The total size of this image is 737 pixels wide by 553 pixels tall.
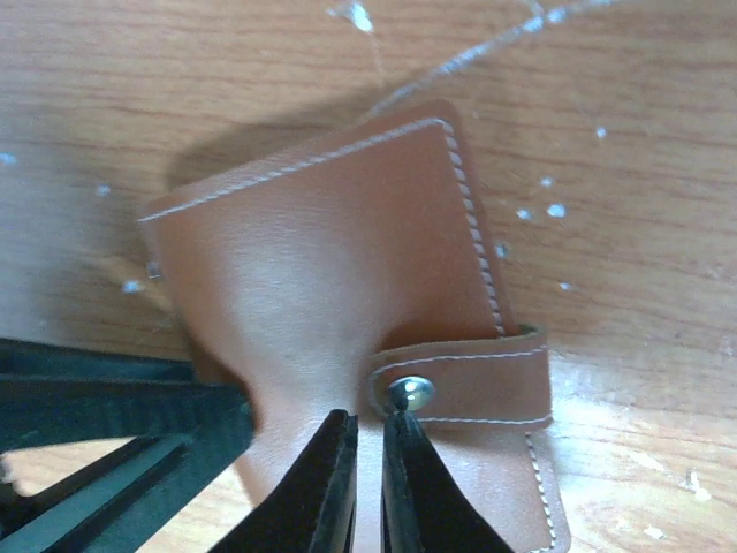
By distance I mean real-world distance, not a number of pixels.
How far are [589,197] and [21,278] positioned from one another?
159mm

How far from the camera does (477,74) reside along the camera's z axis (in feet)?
0.30

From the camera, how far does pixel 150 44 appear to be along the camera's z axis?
106mm

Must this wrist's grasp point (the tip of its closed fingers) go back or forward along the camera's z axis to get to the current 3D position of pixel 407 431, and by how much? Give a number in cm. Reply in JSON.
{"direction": "back", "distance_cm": 1.8}

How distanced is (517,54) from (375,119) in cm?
3.1

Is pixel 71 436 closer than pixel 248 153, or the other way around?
pixel 71 436

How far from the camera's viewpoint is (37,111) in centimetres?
11.8

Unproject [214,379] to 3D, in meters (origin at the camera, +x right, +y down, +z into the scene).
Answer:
(-0.038, 0.026, 0.110)

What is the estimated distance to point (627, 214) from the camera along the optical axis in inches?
3.64

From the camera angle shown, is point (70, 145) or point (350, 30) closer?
point (350, 30)

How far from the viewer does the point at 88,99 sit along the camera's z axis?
11.4 cm

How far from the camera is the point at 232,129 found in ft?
0.35

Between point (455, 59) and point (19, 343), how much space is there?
12.2cm

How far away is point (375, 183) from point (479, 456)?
0.211 ft

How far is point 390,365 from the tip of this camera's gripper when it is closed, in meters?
0.01

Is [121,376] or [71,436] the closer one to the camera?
[71,436]

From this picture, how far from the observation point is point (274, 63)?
0.10 m

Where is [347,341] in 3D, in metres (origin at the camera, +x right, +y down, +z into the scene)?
(-0.005, 0.015, 0.101)

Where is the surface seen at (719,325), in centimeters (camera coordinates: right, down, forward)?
(7.5, 1.1, 9.5)

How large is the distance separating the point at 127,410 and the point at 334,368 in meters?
0.04

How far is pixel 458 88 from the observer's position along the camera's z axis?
0.09 metres

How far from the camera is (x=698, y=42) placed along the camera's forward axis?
0.268 ft

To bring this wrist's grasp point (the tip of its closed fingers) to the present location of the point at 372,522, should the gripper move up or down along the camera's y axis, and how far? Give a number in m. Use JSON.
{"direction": "down", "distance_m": 0.028}

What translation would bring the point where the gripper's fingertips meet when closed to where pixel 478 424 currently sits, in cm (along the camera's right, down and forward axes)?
(2.3, 0.0, 0.3)

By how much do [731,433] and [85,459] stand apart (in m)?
0.19
